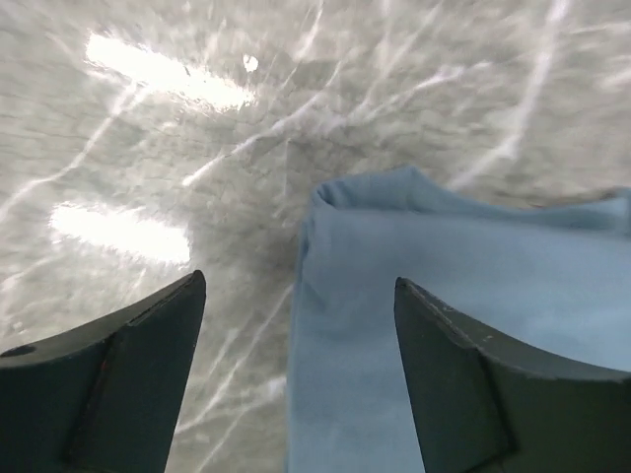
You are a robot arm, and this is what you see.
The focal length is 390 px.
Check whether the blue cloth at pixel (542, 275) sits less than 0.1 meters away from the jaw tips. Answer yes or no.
no

